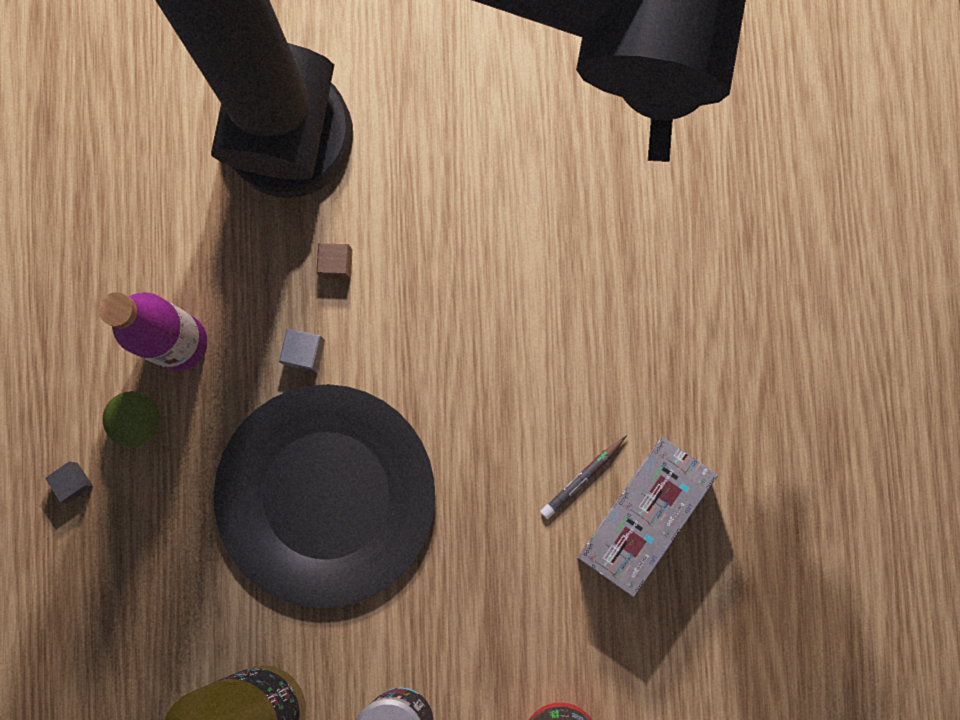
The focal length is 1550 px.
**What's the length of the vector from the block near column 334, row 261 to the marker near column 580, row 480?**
about 1.1ft

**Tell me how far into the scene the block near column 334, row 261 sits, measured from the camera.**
about 5.1ft

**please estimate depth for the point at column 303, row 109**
about 4.8ft

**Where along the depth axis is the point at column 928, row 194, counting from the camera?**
about 5.2ft

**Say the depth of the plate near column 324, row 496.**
about 5.1ft

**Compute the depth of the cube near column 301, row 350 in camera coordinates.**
about 5.1ft

